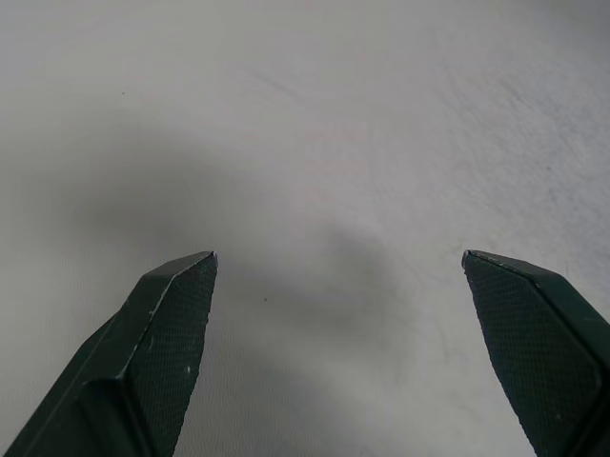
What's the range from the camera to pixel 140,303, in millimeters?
68 millimeters or so.
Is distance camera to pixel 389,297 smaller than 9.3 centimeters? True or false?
False.
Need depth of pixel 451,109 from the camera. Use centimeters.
About 22.2 centimeters.
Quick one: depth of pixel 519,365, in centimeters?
About 7.7 centimeters.
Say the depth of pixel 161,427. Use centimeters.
Pixel 161,427 sits about 6.7 centimeters away.
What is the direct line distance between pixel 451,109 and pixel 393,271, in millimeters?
Close to 117 millimeters.
